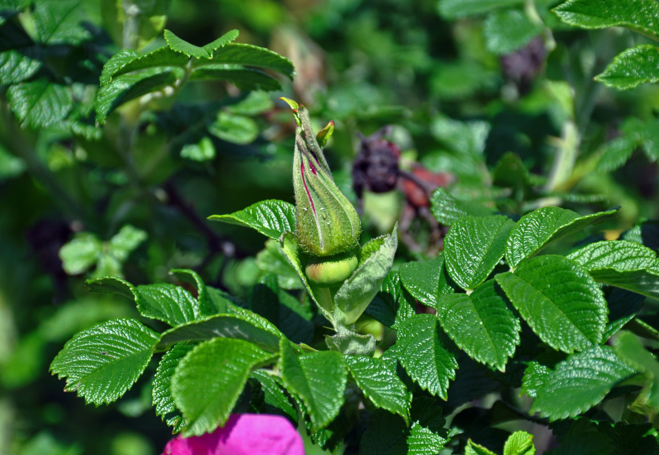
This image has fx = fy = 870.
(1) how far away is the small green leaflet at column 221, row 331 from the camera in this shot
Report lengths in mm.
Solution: 213 mm
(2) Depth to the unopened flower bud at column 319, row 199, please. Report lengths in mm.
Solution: 215 mm
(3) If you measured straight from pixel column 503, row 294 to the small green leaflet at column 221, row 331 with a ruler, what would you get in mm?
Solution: 73 mm
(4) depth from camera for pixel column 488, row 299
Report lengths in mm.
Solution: 225 mm
